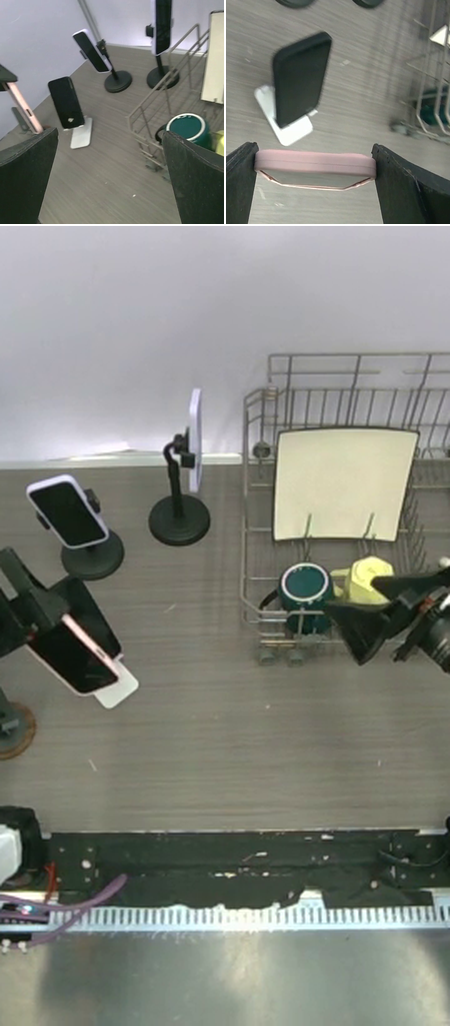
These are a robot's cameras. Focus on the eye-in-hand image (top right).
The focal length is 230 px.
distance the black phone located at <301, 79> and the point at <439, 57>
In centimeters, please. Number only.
45.5
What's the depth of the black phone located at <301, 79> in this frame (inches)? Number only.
10.5
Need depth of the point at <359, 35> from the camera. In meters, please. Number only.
0.481
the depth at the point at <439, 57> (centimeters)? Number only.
59.3
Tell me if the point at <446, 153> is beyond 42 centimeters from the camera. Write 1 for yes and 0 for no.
1
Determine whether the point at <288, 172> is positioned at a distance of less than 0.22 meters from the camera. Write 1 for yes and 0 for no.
1
